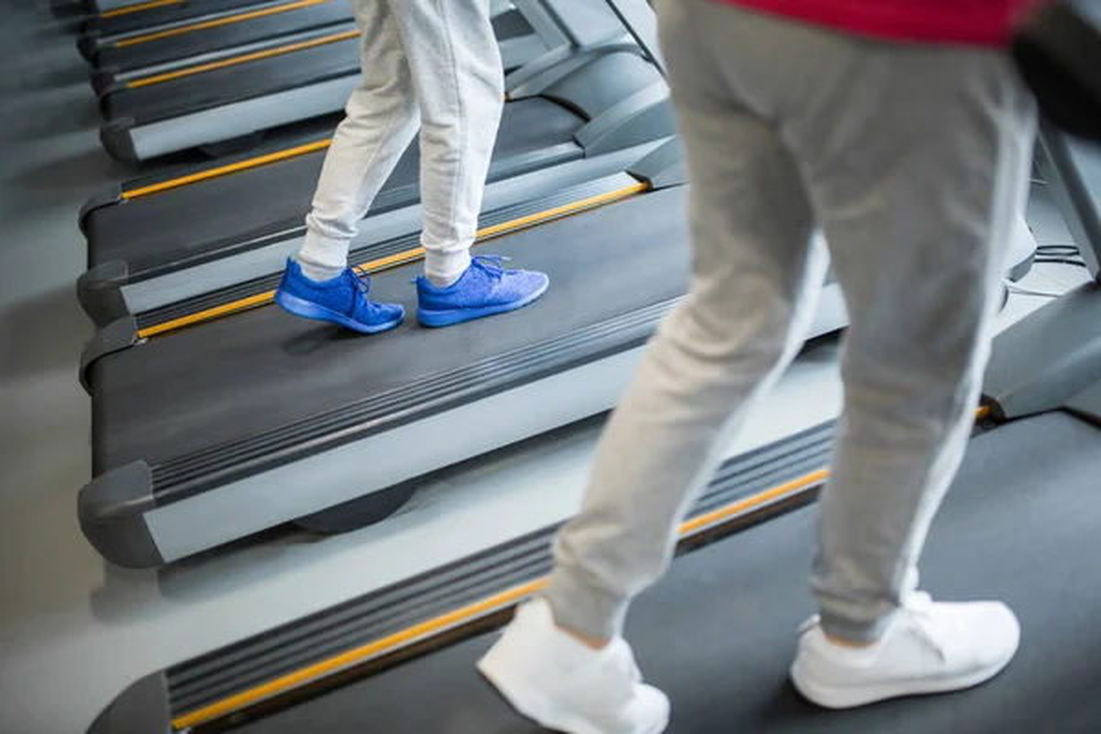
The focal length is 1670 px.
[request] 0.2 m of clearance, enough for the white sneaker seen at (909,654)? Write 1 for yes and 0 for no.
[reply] 1
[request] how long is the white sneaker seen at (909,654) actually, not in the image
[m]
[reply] 0.29 m.
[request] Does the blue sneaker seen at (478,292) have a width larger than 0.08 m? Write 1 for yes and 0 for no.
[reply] 1
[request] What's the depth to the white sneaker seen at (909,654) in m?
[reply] 2.04 m.
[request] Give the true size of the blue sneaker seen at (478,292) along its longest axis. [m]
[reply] 0.25 m.
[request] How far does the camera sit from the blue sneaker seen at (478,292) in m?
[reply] 3.08 m.
